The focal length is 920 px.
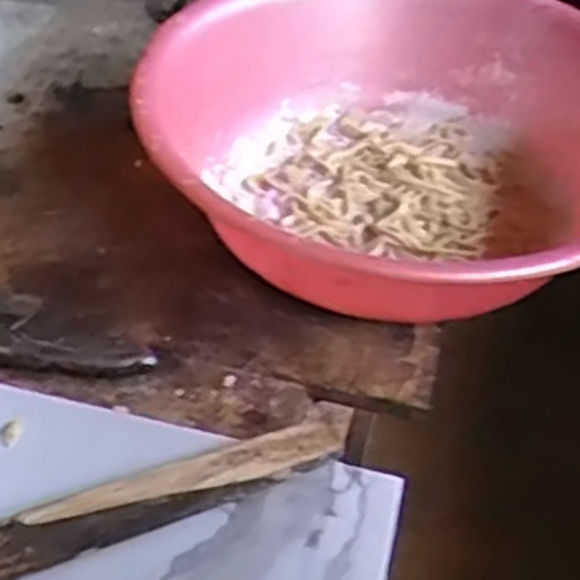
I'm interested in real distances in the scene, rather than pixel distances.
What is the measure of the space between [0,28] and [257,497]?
6.982ft

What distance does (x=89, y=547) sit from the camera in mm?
516

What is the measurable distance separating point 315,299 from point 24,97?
15.51 inches

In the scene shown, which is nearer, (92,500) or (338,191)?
(92,500)

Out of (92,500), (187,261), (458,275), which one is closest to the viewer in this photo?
(92,500)

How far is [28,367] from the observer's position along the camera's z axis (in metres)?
0.638

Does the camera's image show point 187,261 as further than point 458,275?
Yes

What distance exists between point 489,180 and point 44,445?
1.526 feet

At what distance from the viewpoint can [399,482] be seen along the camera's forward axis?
590mm

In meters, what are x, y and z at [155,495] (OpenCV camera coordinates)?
(-0.079, 0.120, 0.530)

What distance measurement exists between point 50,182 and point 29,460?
0.306 m

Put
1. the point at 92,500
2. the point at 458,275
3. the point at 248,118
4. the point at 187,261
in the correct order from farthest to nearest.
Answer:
the point at 248,118 → the point at 187,261 → the point at 458,275 → the point at 92,500

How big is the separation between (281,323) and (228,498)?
18.3cm

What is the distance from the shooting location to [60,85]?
0.931 m

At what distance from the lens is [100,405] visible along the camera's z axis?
629mm

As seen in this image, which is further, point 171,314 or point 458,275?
point 171,314

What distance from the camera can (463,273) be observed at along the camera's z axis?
1.927ft

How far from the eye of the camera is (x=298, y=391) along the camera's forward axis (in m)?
0.667

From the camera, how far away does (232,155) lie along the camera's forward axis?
82.4cm

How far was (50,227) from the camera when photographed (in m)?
0.760

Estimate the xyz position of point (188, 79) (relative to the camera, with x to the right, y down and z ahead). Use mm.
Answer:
(-90, -185, 835)

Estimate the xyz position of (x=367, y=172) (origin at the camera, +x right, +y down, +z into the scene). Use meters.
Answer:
(0.066, -0.100, 0.823)

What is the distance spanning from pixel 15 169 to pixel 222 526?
1.401 feet
